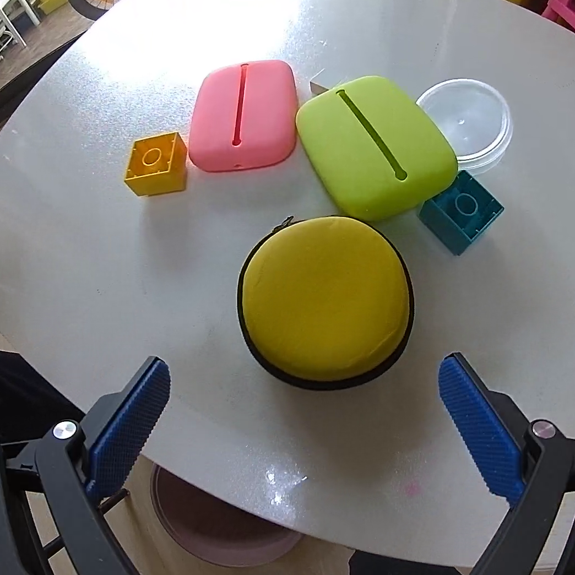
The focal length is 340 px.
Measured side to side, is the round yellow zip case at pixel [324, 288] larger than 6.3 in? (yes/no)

no

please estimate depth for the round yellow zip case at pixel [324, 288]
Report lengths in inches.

5.5

